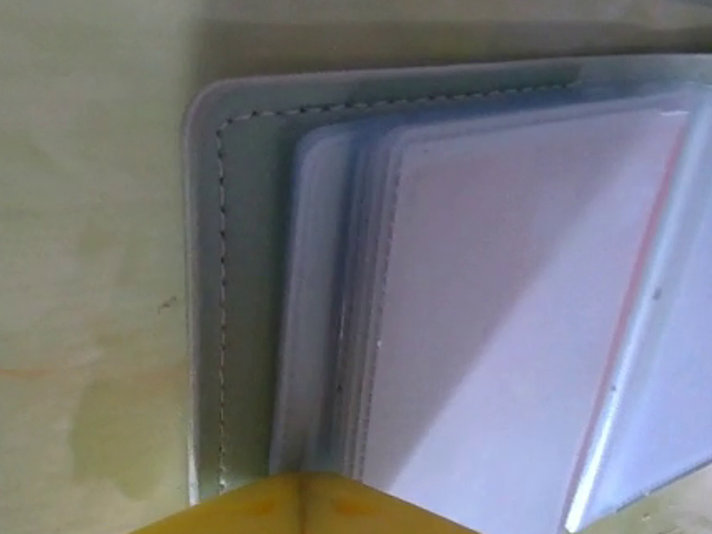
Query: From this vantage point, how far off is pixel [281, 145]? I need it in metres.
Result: Pixel [281, 145] sits about 0.075 m away.
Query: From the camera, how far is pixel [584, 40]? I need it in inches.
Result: I'd say 3.9 in.
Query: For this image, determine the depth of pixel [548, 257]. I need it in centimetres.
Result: I'd estimate 9.5 cm.
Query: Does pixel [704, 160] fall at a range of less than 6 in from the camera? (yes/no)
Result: Yes.
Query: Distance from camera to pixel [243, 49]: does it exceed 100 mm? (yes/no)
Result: No.
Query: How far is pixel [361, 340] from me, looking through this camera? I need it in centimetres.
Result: The camera is 8.2 cm from pixel [361, 340].
